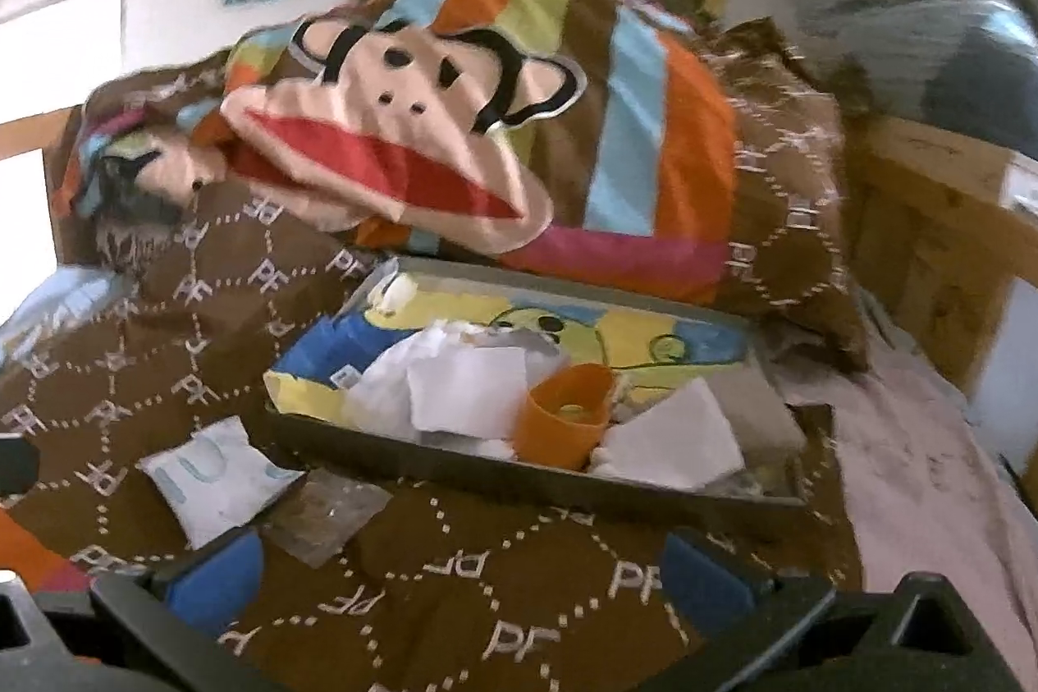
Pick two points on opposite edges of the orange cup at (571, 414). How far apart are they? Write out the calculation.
Actual size ~ 6.1 cm
Opposite edges: (523, 407), (609, 421)
Size in pixels = sqrt((609 - 523)**2 + (421 - 407)**2) = 87 px
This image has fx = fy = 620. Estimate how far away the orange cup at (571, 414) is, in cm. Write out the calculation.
Depth = focal length * actual size / size in pixels = 620 * 6.1 / 87 = 43.5 cm
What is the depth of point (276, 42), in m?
0.683
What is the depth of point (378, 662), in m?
0.299
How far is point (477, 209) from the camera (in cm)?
63.5
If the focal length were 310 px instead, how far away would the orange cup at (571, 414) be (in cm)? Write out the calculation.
Depth = focal length * actual size / size in pixels = 310 * 6.1 / 87 = 21.7 cm
